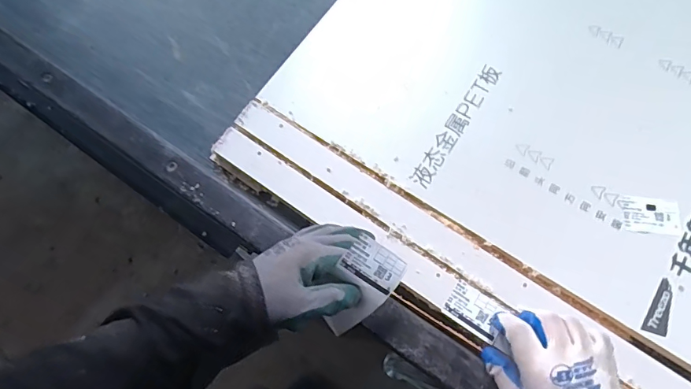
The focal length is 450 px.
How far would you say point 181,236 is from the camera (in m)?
1.431

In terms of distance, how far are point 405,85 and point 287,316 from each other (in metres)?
0.315

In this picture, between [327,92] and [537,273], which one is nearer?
[537,273]

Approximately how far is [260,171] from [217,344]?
210 millimetres

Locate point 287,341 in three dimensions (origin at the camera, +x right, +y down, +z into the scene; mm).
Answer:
(-164, 416, 1281)

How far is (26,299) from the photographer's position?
1432 millimetres

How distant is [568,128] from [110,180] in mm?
1418

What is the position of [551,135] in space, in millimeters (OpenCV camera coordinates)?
(241, -69, 530)

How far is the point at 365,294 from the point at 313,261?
0.061 meters

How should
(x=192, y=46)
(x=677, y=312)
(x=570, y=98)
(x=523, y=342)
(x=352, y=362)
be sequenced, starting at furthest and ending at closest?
(x=352, y=362) > (x=192, y=46) > (x=570, y=98) > (x=677, y=312) > (x=523, y=342)

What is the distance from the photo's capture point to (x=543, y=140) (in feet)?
1.732

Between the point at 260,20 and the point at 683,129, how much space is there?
0.541 meters

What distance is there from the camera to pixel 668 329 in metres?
0.458

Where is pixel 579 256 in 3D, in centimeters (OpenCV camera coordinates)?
(25.2, 6.7, 48.7)

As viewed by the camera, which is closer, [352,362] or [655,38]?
[655,38]

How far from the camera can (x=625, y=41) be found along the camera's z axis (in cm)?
57.2

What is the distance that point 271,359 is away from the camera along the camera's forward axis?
4.156 ft

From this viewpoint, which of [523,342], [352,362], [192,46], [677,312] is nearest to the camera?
[523,342]

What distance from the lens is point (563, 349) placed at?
38.0 cm

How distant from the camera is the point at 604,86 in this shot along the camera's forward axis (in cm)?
55.3

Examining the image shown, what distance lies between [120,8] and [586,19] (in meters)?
0.626

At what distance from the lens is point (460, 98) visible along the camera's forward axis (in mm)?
544

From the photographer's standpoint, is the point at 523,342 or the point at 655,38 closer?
the point at 523,342
